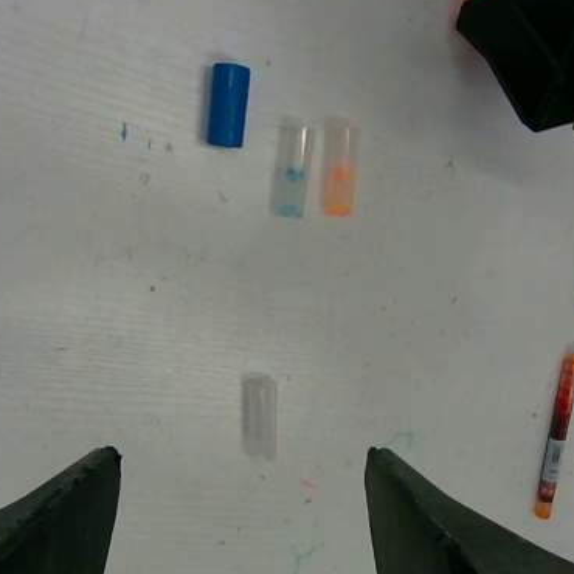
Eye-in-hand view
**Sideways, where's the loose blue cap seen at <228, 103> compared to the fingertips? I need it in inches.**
It comes to 0.5 in to the left.

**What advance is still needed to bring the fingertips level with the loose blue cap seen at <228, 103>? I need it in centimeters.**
About 15.3 cm, forward only.

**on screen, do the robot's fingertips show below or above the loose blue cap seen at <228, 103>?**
The robot's fingertips appear below the loose blue cap seen at <228, 103> in the picture.

